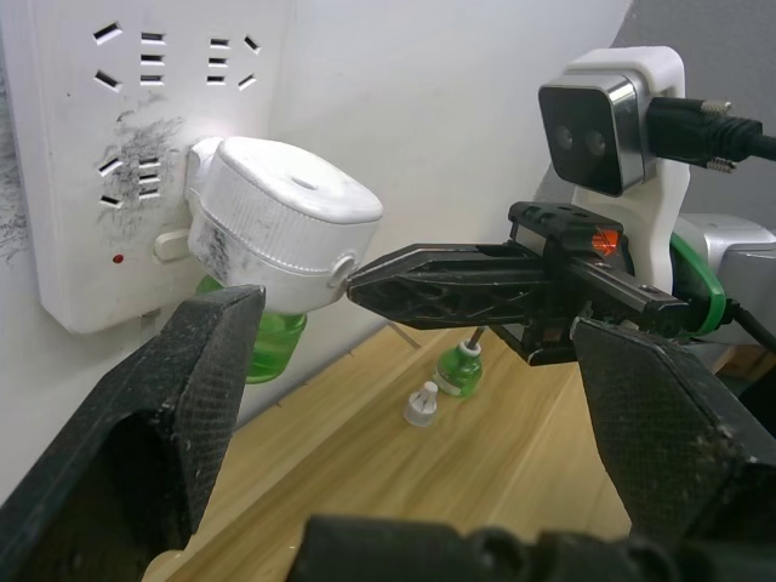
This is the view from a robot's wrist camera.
1. If you stood where the camera is, facing the same way, which way, right or left, would you turn your head to look straight at the green bottle at (269, 346)?
left
2. When the wrist drifts right in the image from above the green bottle at (269, 346), is it going toward or away from the loose white cap at (421, 405)?
toward
3. If a radar at the camera scanned the scene, which of the green bottle at (269, 346) or the loose white cap at (421, 405) would give the shorter echo delay?
the green bottle
